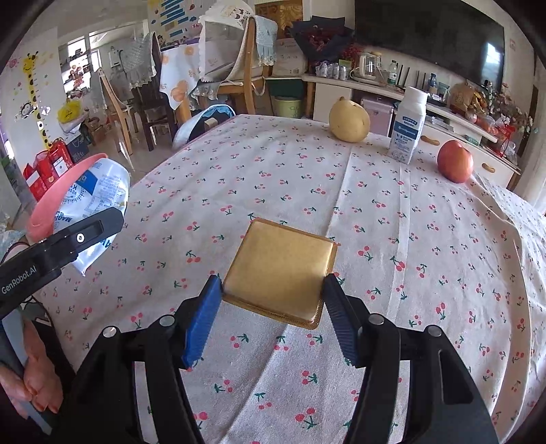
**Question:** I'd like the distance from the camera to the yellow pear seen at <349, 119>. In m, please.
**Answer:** Close to 0.317 m.

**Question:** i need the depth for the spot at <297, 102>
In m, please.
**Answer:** About 1.354 m.

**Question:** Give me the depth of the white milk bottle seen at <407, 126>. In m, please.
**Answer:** It's about 0.265 m away.

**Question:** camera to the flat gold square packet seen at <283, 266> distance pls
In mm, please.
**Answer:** The depth is 121 mm.

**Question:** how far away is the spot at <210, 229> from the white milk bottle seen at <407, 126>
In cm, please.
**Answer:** The distance is about 33.5 cm.

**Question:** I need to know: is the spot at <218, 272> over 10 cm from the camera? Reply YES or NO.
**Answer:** YES.

